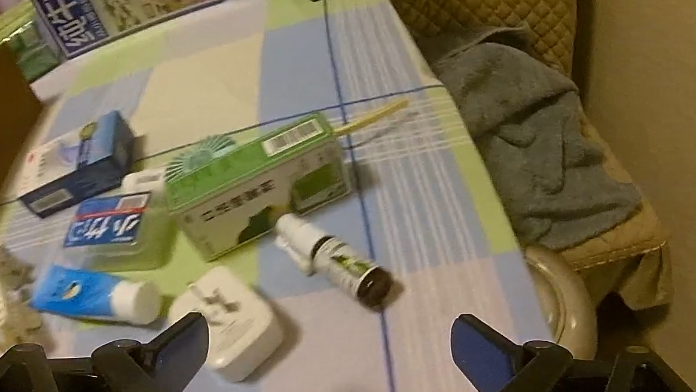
To reach the green box seen at 262,188, the grey towel seen at 540,139 would have to move horizontally in the image, toward the left.
Along the image's vertical axis, the white plug adapter is displaced from the green box seen at 262,188 in this direction: down.
For the small spray bottle versus the green box seen at 262,188 in the camera frame, the vertical direction is down.
To reach the grey towel seen at 540,139, the white plug adapter would have to move horizontally in the image, toward the right.
The grey towel seen at 540,139 is the target; the vertical direction the white plug adapter needs to travel in the image is up.
